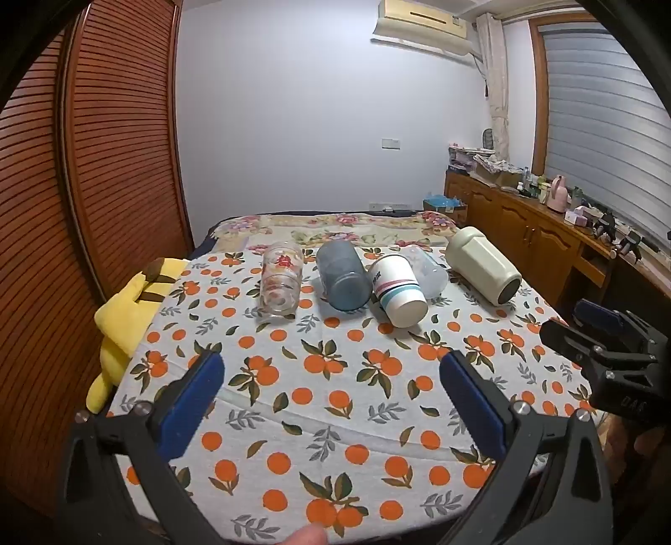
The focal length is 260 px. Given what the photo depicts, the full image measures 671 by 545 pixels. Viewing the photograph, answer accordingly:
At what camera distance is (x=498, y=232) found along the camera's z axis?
62.20 inches

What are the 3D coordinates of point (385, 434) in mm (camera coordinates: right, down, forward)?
(49, 145, 204)

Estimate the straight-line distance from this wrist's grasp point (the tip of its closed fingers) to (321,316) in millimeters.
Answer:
218

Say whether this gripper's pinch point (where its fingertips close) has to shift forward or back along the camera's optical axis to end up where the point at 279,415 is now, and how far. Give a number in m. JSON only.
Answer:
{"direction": "forward", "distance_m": 0.089}

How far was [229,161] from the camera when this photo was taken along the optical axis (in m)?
1.93

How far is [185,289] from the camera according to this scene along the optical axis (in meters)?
0.38

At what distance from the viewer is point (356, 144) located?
2007 mm

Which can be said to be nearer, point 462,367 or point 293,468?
point 462,367

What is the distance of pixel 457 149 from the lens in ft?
6.36

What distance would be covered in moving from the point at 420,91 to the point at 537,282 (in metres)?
1.85

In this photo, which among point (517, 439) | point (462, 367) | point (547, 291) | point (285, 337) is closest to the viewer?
point (517, 439)

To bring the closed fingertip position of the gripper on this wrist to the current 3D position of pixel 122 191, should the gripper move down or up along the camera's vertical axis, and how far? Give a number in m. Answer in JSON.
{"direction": "up", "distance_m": 0.336}

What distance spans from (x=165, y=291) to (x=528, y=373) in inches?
28.96

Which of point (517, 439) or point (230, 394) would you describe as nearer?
point (517, 439)

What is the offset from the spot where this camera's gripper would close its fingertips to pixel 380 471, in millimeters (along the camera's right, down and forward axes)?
(41, 131, 42)

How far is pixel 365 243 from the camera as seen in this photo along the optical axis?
120.3 cm

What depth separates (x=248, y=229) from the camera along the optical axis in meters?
1.27

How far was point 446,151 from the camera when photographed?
2102mm

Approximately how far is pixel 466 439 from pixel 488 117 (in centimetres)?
287.8

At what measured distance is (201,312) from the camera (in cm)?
34.0

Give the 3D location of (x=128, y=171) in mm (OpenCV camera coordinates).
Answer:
(-740, -388, 655)

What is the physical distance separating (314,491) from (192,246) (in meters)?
1.41

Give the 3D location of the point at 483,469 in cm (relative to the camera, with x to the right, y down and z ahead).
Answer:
(14.0, 17.8, 15.8)

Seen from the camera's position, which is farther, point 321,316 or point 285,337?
point 321,316

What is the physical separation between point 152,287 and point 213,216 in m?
1.86

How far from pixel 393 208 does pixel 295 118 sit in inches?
49.01

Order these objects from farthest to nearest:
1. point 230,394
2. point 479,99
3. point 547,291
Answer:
1. point 479,99
2. point 547,291
3. point 230,394
